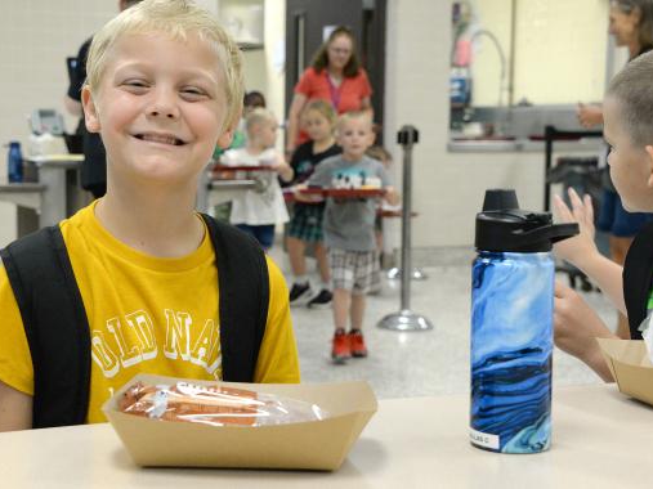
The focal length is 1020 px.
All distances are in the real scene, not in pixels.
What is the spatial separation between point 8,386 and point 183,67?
0.44 m

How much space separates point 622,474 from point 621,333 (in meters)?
1.28

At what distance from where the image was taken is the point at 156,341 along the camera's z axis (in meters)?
1.28

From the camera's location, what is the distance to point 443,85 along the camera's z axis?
7.58 metres

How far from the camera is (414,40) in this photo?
24.5 ft

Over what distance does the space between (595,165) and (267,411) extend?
6.08 metres

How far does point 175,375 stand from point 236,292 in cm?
13

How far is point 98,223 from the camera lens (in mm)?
1336

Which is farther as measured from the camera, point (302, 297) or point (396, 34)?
point (396, 34)

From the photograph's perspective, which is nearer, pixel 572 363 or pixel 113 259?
pixel 113 259

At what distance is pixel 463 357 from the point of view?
14.8 feet

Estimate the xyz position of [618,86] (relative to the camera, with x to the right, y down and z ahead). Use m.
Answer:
(0.42, -0.23, 1.49)

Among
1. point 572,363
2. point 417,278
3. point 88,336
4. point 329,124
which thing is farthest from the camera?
point 417,278

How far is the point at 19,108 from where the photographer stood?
6422mm

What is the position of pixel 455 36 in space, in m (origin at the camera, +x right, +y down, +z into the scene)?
(0.99, -1.60, 7.88)

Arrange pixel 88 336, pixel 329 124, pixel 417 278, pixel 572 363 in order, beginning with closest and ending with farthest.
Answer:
pixel 88 336
pixel 572 363
pixel 329 124
pixel 417 278

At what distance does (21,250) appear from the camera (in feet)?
4.04

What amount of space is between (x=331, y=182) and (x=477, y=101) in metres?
3.83

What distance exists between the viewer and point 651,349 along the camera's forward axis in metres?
1.14

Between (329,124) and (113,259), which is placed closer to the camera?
(113,259)

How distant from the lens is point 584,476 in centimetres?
86

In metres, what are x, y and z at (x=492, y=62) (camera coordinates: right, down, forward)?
(1.31, -1.44, 8.13)

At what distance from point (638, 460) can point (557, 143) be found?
23.6 feet
